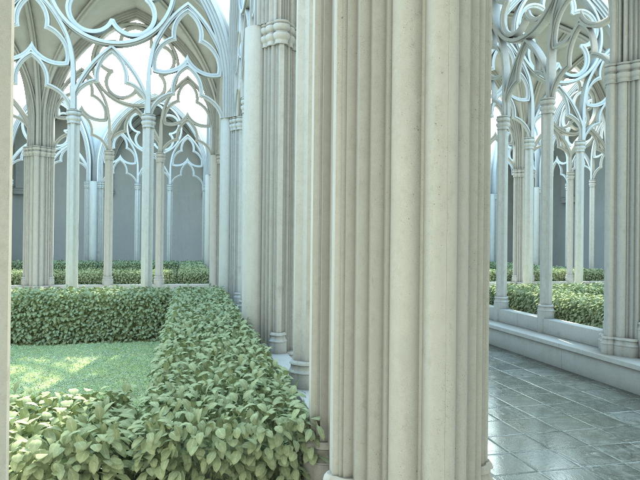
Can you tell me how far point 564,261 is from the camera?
27.5m

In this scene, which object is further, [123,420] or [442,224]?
[123,420]

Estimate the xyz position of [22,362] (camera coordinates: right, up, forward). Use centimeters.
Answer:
(-404, -166, 751)

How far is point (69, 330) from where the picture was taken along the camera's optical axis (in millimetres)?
9011

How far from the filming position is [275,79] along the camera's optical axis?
5814 millimetres

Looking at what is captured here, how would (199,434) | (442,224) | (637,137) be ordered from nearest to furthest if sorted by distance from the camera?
(442,224)
(199,434)
(637,137)

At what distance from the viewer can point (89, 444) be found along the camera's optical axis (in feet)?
7.79

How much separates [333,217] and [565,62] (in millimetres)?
7616

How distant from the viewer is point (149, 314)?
9160 millimetres

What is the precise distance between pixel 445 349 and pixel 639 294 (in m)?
6.00

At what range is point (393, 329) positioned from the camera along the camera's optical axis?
215cm

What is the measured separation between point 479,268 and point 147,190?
8.75 m

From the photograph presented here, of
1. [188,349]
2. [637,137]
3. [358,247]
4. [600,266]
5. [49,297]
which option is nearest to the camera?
[358,247]

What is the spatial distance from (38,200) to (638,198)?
12936 millimetres

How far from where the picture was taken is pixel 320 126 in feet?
8.72

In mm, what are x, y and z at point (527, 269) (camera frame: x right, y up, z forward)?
(4486, -643, 12001)

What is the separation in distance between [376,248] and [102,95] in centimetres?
1402

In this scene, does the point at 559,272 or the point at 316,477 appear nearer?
the point at 316,477

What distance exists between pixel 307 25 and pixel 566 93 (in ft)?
31.5

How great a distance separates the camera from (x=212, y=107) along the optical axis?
49.1ft

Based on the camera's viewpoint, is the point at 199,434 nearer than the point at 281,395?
Yes

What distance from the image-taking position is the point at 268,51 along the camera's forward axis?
5.88 m

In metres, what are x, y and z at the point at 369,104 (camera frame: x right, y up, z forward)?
(0.20, 0.54, 2.22)
